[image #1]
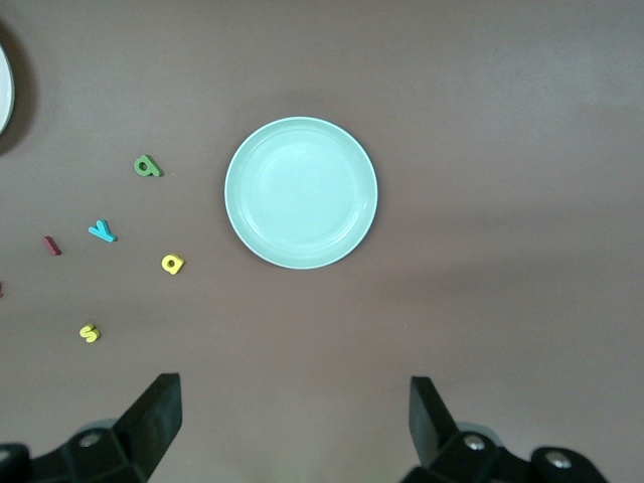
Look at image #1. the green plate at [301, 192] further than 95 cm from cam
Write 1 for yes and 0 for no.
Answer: 0
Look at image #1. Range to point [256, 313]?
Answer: 57.0 cm
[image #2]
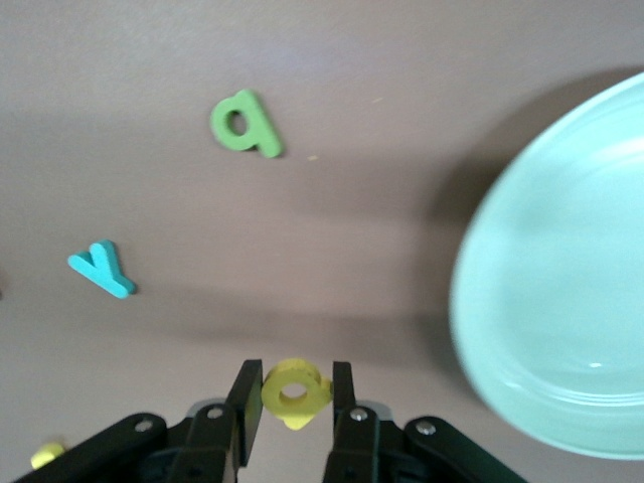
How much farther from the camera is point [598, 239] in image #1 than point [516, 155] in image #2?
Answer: 37.0 cm
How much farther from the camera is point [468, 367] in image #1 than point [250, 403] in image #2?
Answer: 46.1 cm
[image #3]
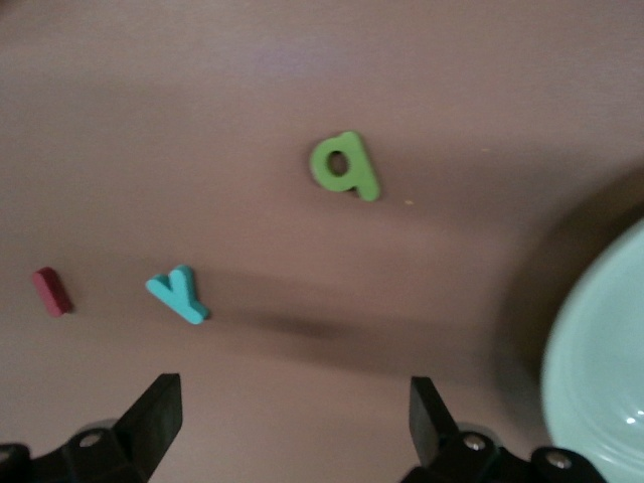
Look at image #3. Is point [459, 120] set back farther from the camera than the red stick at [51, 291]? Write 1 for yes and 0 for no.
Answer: 0
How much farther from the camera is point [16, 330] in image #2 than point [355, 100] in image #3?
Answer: 6.3 cm
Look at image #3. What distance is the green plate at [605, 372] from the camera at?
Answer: 19.4 cm
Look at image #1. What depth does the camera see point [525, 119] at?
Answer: 51.3 cm
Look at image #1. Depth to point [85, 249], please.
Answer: 54.3 cm
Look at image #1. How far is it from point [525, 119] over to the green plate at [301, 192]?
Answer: 31.4 cm
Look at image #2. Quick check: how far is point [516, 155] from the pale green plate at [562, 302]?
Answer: 8.1 cm
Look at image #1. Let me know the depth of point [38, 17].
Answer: 47.3 cm
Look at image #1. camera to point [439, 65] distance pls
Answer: 49.5 cm
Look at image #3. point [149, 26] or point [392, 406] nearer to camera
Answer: point [149, 26]
